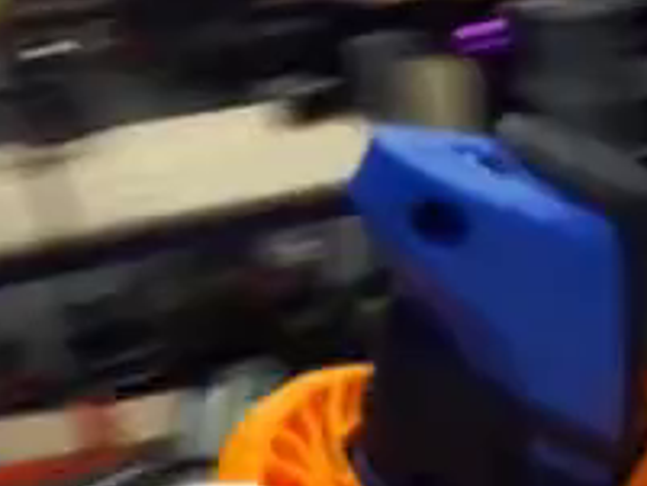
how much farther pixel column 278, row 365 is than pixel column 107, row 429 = 1.3m.
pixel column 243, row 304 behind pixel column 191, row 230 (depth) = 0.4m.
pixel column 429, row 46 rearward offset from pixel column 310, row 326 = 2.4m.
